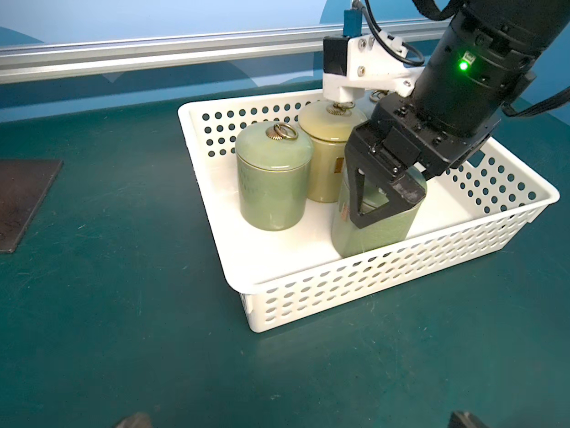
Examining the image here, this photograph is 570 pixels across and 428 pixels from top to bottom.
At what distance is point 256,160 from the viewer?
0.974 ft

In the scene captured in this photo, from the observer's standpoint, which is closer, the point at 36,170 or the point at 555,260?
the point at 555,260

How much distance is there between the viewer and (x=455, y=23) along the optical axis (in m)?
0.186

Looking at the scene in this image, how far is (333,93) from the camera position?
0.868 feet

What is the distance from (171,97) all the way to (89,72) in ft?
0.397

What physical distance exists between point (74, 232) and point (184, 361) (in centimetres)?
18.7

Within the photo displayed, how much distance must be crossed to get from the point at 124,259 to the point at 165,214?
65 mm

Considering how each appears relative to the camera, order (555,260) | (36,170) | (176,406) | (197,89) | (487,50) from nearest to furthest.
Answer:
(487,50), (176,406), (555,260), (36,170), (197,89)

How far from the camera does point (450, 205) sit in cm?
39.2

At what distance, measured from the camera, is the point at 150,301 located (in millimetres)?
283

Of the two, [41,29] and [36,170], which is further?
[41,29]

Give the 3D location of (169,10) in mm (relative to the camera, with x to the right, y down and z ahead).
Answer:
(-168, -277, 491)

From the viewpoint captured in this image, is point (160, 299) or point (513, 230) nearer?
point (160, 299)

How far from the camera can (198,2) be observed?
0.499m

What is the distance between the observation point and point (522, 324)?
283 mm

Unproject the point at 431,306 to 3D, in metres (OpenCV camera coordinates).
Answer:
(0.147, 0.087, 0.292)

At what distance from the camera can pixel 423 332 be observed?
0.274 metres

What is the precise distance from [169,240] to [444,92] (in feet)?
0.915

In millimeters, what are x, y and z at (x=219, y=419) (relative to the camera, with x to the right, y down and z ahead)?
(-49, 145, 221)

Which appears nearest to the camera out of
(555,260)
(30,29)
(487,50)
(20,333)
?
(487,50)

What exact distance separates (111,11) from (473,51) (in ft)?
1.589

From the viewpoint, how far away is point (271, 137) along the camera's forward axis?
1.007 ft

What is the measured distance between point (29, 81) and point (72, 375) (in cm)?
37.1
